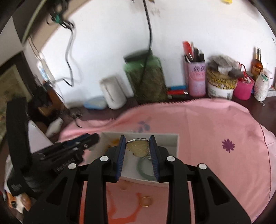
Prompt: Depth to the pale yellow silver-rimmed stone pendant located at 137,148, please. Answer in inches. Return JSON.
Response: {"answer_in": 5}

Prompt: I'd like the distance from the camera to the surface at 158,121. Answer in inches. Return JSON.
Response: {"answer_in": 11}

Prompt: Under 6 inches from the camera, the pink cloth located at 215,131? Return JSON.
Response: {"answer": false}

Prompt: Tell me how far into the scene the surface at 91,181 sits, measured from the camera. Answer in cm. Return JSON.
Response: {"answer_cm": 5}

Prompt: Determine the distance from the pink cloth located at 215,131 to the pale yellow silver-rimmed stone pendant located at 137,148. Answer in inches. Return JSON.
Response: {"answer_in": 8}

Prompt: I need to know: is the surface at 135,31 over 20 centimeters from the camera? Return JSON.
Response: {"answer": true}

